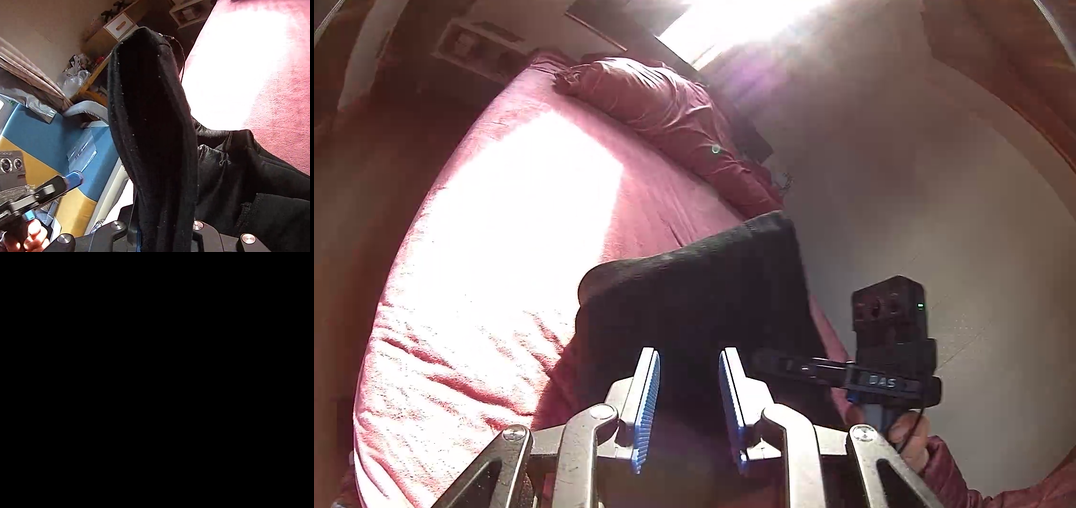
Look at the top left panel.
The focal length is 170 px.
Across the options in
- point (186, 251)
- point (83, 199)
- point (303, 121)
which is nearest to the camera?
point (186, 251)

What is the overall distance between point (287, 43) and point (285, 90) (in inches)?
7.23

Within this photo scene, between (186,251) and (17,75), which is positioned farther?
(17,75)

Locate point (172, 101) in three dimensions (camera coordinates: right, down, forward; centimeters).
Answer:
(0.7, -1.0, 7.1)

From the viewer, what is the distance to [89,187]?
813 mm

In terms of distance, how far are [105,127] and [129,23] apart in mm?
1167

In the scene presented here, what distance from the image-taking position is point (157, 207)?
0.238ft

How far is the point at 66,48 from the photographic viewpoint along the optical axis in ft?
5.262

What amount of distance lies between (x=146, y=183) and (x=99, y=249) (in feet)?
0.122

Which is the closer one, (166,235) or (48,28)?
(166,235)

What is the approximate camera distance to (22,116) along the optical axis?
1109mm

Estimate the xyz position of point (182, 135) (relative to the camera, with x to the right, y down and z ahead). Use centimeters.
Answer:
(1.1, 0.4, 7.1)

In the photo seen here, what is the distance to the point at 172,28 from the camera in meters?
1.955

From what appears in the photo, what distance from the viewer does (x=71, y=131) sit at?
136.1 cm

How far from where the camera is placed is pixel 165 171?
2.87 inches

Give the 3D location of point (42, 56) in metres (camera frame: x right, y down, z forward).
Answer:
(-1.160, -0.760, 1.421)

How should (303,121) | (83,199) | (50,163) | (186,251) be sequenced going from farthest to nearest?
1. (50,163)
2. (83,199)
3. (303,121)
4. (186,251)

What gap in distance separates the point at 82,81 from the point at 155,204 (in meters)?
1.378

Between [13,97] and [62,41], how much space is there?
0.863 m

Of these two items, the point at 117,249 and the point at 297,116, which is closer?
the point at 117,249

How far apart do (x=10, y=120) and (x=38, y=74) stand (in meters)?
0.439

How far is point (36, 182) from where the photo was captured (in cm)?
107.8

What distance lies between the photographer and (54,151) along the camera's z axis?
1235mm
